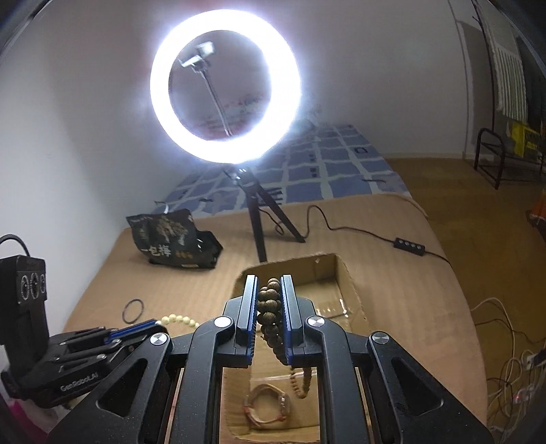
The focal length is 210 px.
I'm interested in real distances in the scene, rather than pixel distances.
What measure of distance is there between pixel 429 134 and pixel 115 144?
205.5cm

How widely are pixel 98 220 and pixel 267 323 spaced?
77.7cm

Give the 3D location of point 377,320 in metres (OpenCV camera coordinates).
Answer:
(0.167, 0.143, 0.269)

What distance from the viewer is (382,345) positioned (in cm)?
5.8

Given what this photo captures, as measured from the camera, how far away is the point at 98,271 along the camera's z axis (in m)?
0.541

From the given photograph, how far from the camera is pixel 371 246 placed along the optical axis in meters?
0.392

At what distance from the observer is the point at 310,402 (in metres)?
0.194

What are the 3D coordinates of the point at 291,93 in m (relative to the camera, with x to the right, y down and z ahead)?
(0.029, -0.168, 0.227)

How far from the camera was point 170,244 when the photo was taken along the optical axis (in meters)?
0.447

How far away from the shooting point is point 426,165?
1237 mm

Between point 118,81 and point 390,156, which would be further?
point 390,156

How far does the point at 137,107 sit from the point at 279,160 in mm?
740

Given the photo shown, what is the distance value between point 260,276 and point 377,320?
204mm

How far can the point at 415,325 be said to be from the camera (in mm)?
238

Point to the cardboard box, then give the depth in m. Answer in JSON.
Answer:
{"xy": [348, 290], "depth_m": 0.283}

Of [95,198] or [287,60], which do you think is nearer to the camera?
[287,60]

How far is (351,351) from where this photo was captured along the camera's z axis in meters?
0.063

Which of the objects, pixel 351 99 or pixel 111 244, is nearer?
pixel 111 244
